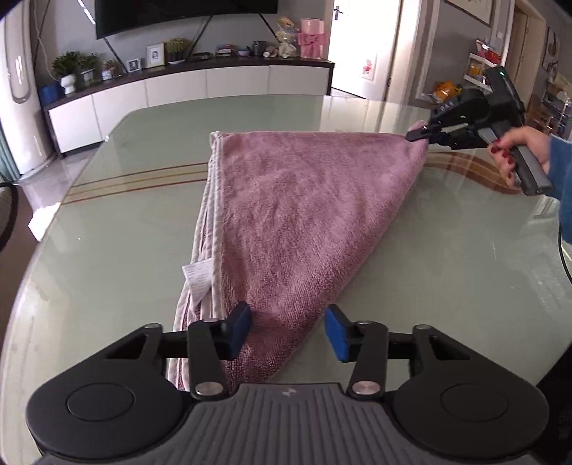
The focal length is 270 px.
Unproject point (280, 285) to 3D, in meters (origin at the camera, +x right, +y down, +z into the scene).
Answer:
(-0.005, 0.024, 0.164)

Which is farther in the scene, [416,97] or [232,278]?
[416,97]

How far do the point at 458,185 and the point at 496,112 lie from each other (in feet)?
0.423

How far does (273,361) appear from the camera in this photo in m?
0.138

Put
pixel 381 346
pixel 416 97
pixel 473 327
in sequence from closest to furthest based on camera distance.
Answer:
pixel 381 346 < pixel 473 327 < pixel 416 97

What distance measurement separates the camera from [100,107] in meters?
1.182

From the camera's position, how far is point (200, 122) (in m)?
0.428

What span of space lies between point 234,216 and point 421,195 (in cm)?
23.0

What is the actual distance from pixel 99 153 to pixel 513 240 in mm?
634

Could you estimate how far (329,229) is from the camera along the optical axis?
198 mm

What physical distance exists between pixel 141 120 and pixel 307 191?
1.452 feet

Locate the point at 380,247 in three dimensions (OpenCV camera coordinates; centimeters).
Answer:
(8.0, 0.1, 22.7)

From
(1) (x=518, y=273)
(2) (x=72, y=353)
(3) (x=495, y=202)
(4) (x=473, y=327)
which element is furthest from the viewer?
(3) (x=495, y=202)

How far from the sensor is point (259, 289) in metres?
0.162

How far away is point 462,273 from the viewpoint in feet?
0.706

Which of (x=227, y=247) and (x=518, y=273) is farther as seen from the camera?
(x=518, y=273)

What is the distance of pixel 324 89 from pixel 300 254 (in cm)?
164.0

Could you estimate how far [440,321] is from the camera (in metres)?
0.180

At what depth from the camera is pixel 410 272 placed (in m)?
0.213

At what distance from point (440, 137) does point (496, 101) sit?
106 mm

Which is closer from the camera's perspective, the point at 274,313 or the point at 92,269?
the point at 274,313

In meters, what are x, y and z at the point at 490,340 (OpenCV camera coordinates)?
(0.170, 0.079, 0.169)

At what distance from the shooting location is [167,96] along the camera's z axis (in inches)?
50.71
